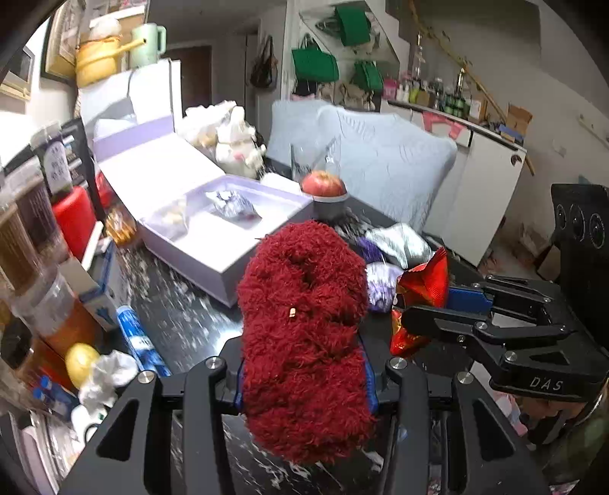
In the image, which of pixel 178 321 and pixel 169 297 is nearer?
pixel 178 321

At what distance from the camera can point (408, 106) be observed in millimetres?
1352

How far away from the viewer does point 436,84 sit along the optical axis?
1213 millimetres

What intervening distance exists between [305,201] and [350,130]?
39.1 cm

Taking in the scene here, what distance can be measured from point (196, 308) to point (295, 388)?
0.244 m

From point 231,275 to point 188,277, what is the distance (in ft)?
0.281

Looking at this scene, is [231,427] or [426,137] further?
[426,137]

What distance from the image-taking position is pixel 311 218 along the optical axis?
416 mm

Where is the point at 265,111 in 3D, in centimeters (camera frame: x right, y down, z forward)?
(-40.2, -156.9, 214.4)

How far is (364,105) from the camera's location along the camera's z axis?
2.169 m

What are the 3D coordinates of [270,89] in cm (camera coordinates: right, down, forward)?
(-33.6, -169.9, 190.7)

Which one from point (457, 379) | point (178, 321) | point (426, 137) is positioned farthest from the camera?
point (426, 137)

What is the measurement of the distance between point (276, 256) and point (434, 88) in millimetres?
2014

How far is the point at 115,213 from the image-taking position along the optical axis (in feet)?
1.123

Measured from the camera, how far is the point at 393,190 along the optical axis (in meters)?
0.573

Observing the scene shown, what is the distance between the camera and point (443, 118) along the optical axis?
1109mm

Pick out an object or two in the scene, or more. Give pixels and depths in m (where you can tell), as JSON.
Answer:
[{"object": "red apple", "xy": [322, 184], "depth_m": 0.394}, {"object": "open lilac box", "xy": [228, 232], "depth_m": 0.393}, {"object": "red can", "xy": [74, 221]}, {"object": "fuzzy dark red cloth", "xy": [305, 328], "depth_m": 0.081}, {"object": "pale blue pillow", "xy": [385, 160], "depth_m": 0.580}]

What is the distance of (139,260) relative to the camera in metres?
0.330
